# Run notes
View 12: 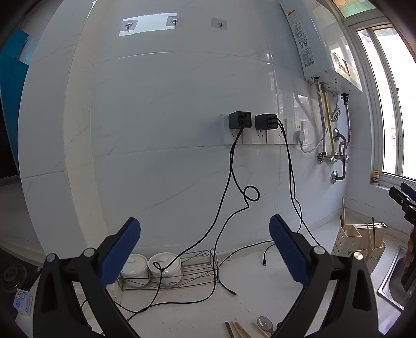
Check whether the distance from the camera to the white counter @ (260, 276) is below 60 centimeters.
yes
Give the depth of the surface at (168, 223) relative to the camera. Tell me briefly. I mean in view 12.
Its depth is about 45.9 centimeters.
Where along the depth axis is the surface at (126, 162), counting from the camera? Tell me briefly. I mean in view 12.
39.9 centimeters from the camera.
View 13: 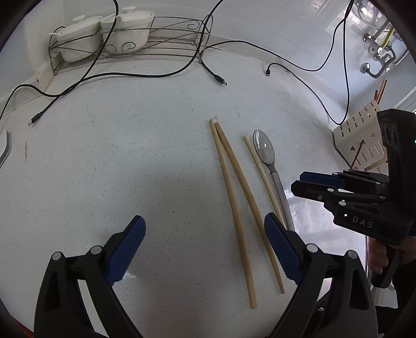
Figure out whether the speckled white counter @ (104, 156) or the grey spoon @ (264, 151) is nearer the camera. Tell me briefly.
Pretty sure it's the speckled white counter.
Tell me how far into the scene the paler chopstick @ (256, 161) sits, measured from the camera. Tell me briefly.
The paler chopstick @ (256, 161) sits about 20.0 centimeters away.
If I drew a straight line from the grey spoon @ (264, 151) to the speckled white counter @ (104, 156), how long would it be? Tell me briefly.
They're about 19.7 centimeters apart.
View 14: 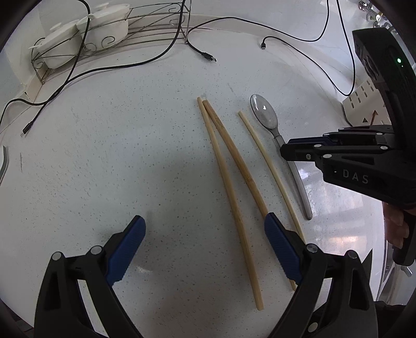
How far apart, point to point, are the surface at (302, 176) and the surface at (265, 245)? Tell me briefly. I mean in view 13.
It's about 9.2 centimeters.
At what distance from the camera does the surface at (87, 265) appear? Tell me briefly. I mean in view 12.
5.2 centimeters.
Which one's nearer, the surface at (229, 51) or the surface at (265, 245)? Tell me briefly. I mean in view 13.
The surface at (265, 245) sits closer.
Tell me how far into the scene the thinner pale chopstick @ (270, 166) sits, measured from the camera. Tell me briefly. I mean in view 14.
16.1 centimeters.
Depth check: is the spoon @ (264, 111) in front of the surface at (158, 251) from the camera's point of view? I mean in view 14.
no
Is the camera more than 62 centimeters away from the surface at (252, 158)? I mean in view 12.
no
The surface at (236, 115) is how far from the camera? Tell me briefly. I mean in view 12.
Roughly 37.7 centimeters from the viewpoint.
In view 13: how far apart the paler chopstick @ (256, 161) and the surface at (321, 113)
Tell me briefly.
About 34.1 centimeters apart.
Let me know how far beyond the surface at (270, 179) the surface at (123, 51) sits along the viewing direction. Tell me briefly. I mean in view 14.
Around 3.2 centimeters deeper.
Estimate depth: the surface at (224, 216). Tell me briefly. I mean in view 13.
16.4 centimeters from the camera.
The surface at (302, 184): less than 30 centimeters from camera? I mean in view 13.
yes
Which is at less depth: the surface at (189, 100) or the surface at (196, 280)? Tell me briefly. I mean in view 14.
The surface at (196, 280) is closer.
